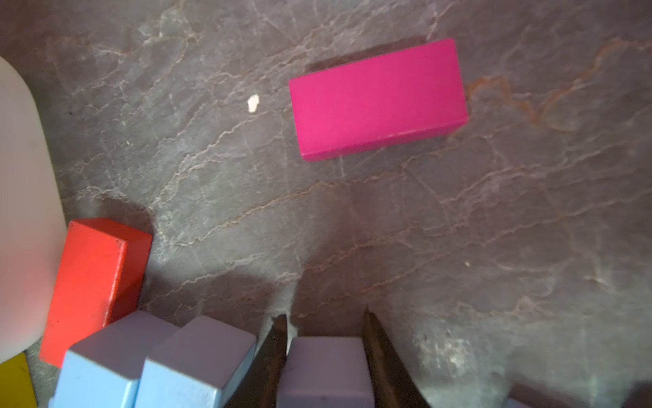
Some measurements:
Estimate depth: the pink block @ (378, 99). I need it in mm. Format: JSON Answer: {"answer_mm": 83}
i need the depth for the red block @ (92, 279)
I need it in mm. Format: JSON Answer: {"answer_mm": 98}
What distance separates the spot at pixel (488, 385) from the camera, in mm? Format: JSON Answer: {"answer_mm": 92}
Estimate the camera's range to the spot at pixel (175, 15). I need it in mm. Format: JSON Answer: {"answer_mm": 108}
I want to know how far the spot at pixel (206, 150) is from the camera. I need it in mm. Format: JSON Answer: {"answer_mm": 107}
